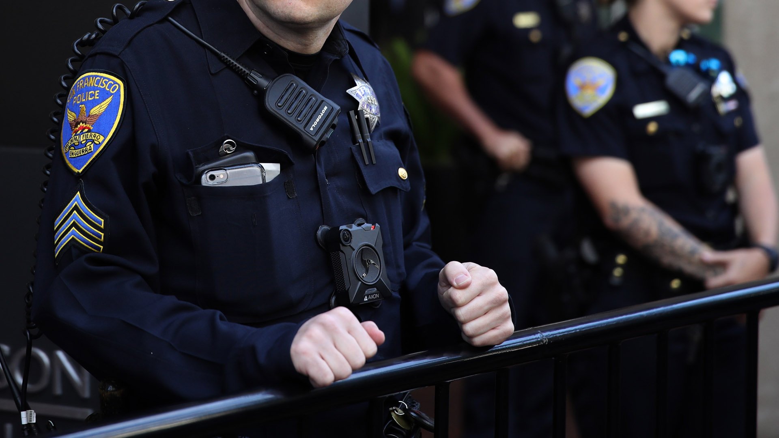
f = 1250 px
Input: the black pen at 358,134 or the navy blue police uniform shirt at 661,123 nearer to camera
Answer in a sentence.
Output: Of the black pen at 358,134 and the navy blue police uniform shirt at 661,123, nearest the camera position is the black pen.
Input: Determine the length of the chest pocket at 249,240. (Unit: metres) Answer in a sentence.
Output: The longest visible dimension of the chest pocket at 249,240 is 0.17 m.
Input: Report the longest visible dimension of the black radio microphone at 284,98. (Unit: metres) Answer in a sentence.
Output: The span of the black radio microphone at 284,98 along its longest direction is 0.18 m.
